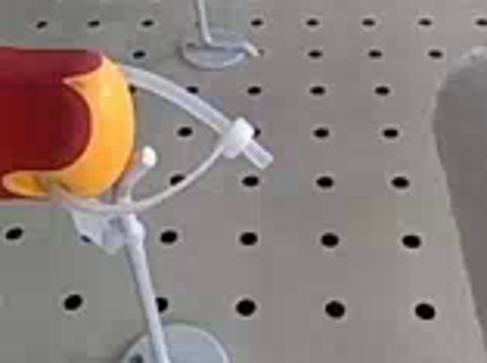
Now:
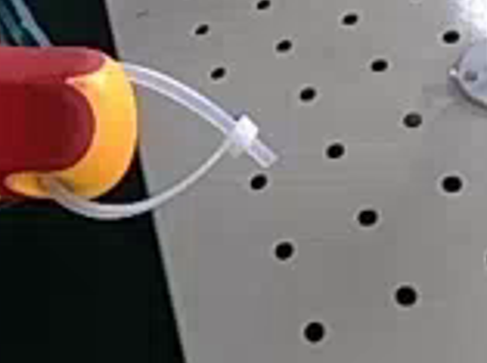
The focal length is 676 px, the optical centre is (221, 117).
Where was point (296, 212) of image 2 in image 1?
out of view
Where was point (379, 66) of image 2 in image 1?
[81, 301]
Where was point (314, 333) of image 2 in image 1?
out of view
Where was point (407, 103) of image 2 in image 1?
[62, 361]
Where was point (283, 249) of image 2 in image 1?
out of view
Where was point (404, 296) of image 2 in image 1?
out of view
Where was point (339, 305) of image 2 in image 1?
out of view
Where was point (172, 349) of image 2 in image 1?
out of view
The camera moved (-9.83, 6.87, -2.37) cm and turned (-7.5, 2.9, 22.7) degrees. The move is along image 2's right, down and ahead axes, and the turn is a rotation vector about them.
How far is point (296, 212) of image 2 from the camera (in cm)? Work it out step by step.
Same point in image 1: out of view, so can't triangulate
Depth by eye ≈ 22.6 cm
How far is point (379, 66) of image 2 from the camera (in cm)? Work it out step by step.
Same point in image 1: (81, 301)
Lens distortion: small
With the camera's turn undone = (81, 301) rotated by (7.5, -2.9, -22.7) degrees = (114, 257)
Parallax in x = 114 - 379 = -265 px
Pixels from centre = 114 - 221 = -107 px
Depth = (focal length × move right - pixels from centre × move ahead) / parallax = (676 × (-9.83) - (-107) × (-2.37)) / (-265) = (-6645.08 - 253.59) / (-265) = -6898.67 / (-265) = 26.0 cm
